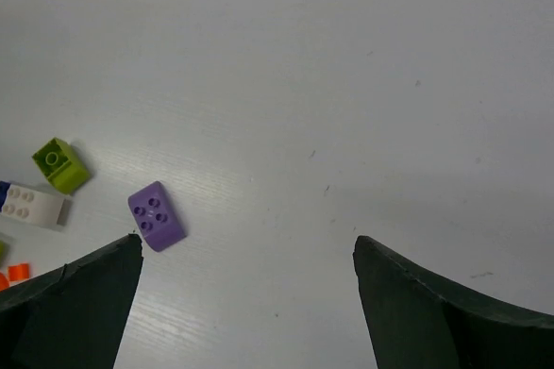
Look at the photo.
Q: do i go right to grab the purple brick at (x=156, y=216)?
A: No.
Q: Does the TCP fall short of the purple brick at (x=156, y=216) after 0.23 meters along its heading?
A: No.
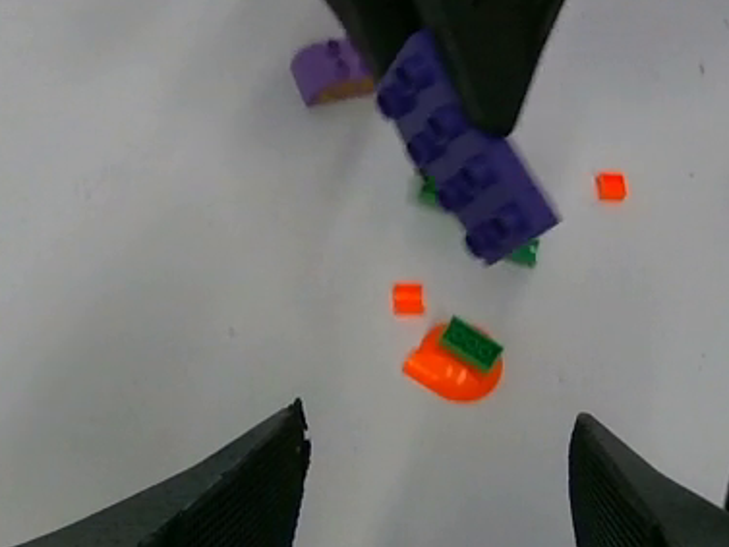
Q: Does the TCP fall short of the purple brick at (x=466, y=174) after 0.06 meters along its heading?
A: Yes.
